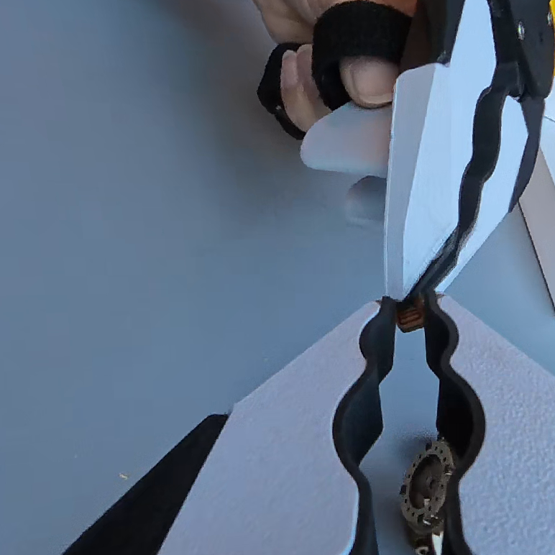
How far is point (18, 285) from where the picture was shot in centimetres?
21.5

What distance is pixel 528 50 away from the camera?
7.90 inches

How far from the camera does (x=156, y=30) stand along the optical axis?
30.3cm

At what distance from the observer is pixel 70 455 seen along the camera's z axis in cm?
19.2

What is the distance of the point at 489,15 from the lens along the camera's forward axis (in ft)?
0.631

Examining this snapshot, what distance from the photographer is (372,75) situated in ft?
0.626

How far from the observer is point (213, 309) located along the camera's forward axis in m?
0.237

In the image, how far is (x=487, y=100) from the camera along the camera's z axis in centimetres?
19.2

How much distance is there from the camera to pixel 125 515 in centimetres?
8.1
